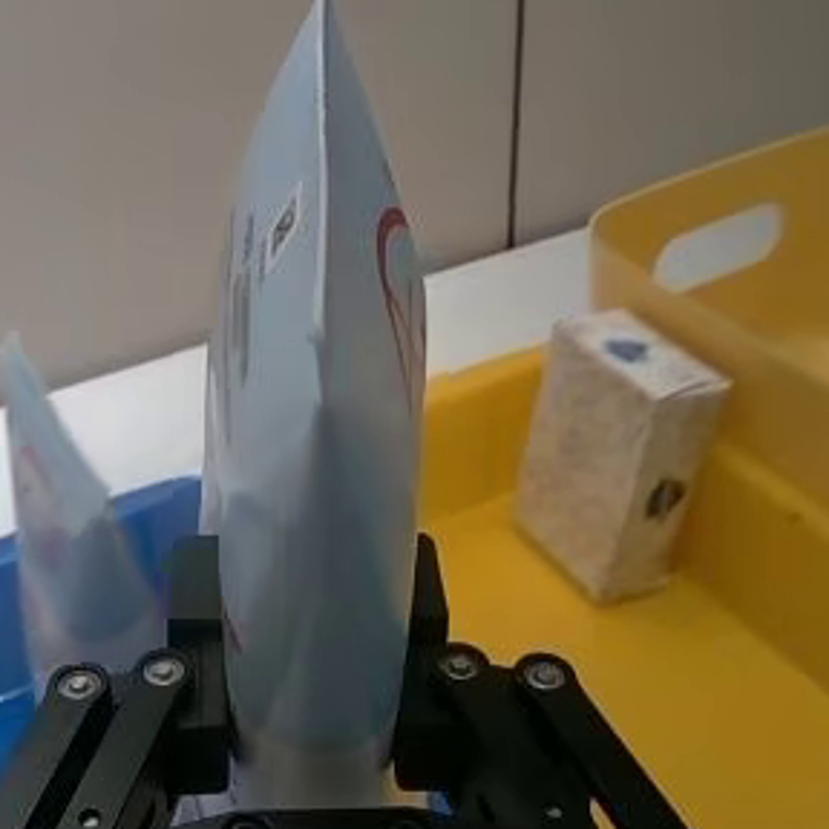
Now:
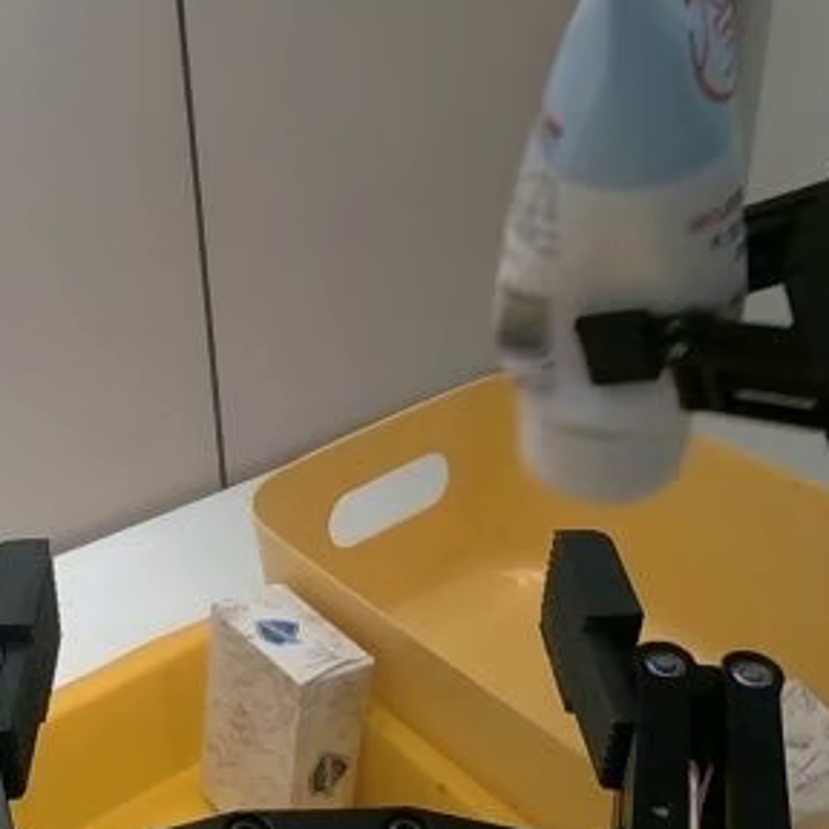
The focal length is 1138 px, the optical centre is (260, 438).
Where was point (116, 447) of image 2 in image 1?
[412, 193]
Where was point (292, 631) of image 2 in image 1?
[642, 351]
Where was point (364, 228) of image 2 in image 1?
out of view
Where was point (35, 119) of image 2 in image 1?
out of view
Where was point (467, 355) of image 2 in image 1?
[773, 128]
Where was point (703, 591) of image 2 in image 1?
out of view
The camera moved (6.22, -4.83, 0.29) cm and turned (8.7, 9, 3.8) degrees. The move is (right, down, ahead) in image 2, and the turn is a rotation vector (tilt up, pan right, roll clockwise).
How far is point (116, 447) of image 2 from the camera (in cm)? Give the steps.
In image 1: (412, 193)
Lens distortion: small
With the camera's turn undone = (412, 193) rotated by (-8.7, -9, -3.8) degrees = (220, 367)
Shift in x = 220 - 116 = 104 px
Pixels from centre = 220 - 260 = -40 px
Depth = (focal length * move right - pixels from centre * move ahead) / shift = (1138 * 6.22 - (-40) * 0.29) / 104 = (7078.36 - (-11.6)) / 104 = 7089.96 / 104 = 68.2 cm
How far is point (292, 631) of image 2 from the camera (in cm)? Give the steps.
In image 1: (642, 351)
Lens distortion: small
With the camera's turn undone = (642, 351) rotated by (-8.7, -9, -3.8) degrees = (450, 506)
Shift in x = 450 - 292 = 158 px
Pixels from centre = 450 - 260 = 190 px
Depth = (focal length * move right - pixels from centre * move ahead) / shift = (1138 * 6.22 - 190 * 0.29) / 158 = (7078.36 - 55.1) / 158 = 7023.26 / 158 = 44.5 cm
